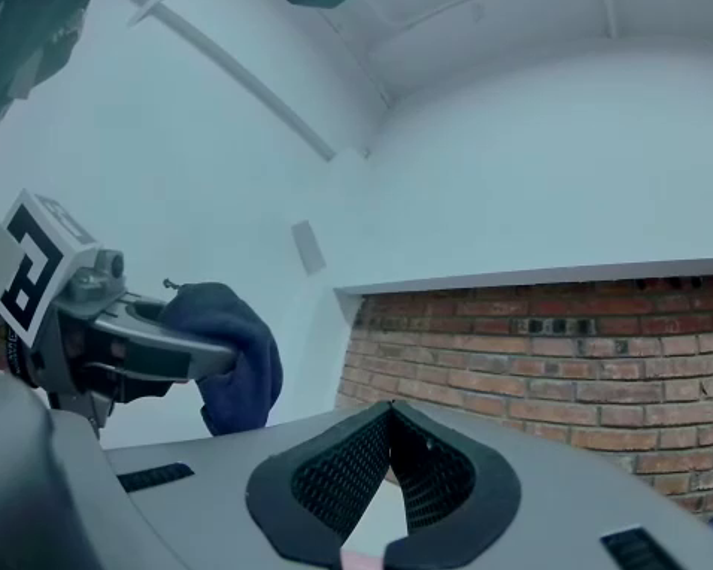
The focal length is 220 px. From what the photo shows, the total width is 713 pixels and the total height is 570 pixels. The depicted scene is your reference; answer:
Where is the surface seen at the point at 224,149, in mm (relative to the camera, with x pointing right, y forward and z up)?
(-600, 880, 597)

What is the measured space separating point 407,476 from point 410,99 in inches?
89.46

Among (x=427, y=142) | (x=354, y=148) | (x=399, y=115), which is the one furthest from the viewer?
(x=399, y=115)

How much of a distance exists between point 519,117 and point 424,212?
0.675 metres

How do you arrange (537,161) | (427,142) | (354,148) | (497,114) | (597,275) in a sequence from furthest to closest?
(354,148)
(427,142)
(497,114)
(537,161)
(597,275)

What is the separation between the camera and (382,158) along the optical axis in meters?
1.304

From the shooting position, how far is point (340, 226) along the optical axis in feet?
3.590

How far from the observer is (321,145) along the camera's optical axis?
121.7 centimetres

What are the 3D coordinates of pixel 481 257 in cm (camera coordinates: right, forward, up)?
(36.0, 59.6, 8.4)

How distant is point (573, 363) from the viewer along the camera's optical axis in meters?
0.418

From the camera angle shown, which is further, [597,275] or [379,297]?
[379,297]

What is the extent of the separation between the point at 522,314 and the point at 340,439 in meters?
0.710

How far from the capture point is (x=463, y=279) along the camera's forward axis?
2.067ft

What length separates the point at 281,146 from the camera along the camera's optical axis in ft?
3.521

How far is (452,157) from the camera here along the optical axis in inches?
35.00

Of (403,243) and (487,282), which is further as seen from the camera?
(403,243)

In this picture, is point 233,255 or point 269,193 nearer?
point 233,255

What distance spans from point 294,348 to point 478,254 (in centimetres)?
74.8

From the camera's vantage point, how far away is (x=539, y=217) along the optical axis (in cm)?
51.8

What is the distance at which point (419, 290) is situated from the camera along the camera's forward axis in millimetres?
788

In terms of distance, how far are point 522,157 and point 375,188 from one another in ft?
2.411

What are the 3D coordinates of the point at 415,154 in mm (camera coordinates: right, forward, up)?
(299, 1094, 704)

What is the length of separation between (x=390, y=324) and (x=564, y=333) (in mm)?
615
